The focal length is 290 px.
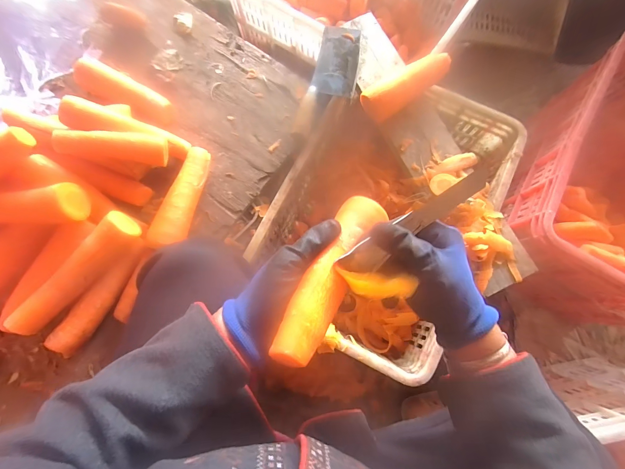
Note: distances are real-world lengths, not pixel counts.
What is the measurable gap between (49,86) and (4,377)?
1.593 ft

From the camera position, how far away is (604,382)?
59.7 cm

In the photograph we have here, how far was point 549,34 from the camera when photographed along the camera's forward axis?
2.739 ft

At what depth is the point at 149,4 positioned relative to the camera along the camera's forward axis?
0.57 m

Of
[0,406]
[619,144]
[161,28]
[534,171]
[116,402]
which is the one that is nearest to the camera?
[116,402]

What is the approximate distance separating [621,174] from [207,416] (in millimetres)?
1032

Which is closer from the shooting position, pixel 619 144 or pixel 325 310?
pixel 325 310

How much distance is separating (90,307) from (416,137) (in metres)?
0.58

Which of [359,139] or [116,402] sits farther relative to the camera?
[359,139]

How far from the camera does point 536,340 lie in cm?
72.1

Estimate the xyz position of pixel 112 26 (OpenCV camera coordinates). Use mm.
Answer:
(-378, -393, 555)

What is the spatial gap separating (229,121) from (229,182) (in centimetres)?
11.9

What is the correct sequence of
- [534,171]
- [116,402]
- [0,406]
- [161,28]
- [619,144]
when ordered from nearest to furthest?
[116,402]
[0,406]
[161,28]
[534,171]
[619,144]

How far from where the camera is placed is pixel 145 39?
1.825 feet

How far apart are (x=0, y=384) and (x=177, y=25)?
672 millimetres

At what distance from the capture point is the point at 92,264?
0.42 meters

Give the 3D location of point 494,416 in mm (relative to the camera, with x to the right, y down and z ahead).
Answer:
(159, 159, 256)

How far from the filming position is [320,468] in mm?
211

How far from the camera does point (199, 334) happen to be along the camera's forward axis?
25.9 centimetres

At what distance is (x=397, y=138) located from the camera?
510 millimetres

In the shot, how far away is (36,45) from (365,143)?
2.186ft

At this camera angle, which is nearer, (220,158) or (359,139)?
(220,158)

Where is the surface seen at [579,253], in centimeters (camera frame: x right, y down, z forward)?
(43.8, 3.0, 48.2)
